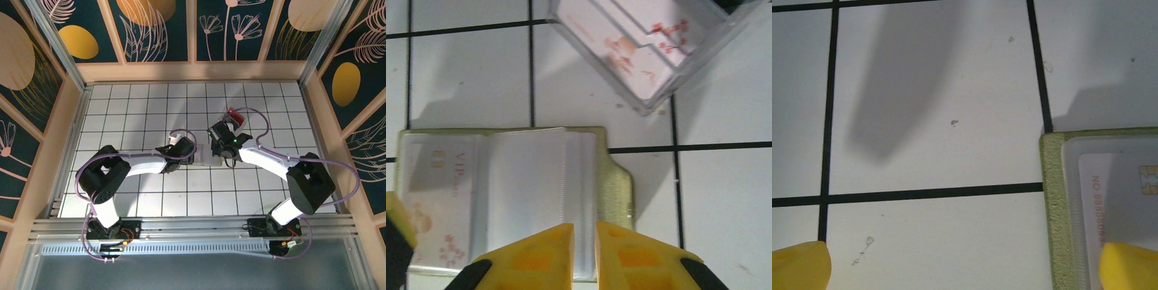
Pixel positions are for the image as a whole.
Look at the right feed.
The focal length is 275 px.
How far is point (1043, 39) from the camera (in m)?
0.132
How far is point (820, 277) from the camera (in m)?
0.090
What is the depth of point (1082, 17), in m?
0.134
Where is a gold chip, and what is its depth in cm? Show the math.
Pixel: (1152, 179)
Endpoints: (1150, 165), (1154, 194)
Span in the image = √((1154 - 1150)² + (194 - 165)²) = 29 px
True span ≈ 1.2 cm
Distance = focal length · true span / span in the image = 275 · 1.2 / 29 = 11.4 cm
